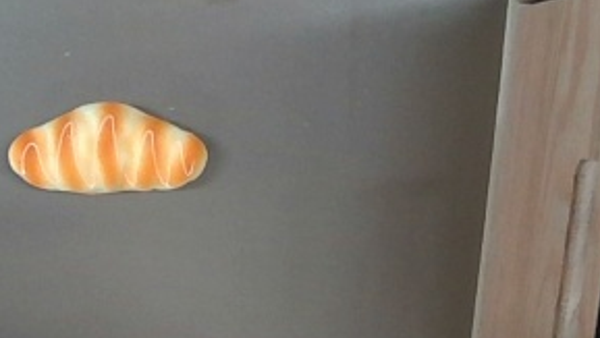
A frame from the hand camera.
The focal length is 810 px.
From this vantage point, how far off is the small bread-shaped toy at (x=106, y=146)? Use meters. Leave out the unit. 0.544
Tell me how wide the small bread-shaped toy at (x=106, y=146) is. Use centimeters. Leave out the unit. 6.1
